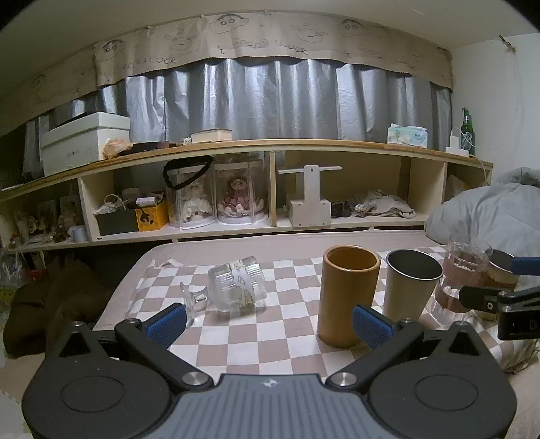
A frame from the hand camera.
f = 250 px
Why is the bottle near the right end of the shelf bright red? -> It isn't red; it's dark green.
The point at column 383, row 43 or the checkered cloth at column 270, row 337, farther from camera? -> the point at column 383, row 43
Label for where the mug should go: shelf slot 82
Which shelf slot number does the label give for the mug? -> The label gives shelf slot 82 for the mug.
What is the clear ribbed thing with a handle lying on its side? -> A clear mug
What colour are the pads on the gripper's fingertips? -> Blue
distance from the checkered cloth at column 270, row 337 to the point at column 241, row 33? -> Estimated: 45.0 inches.
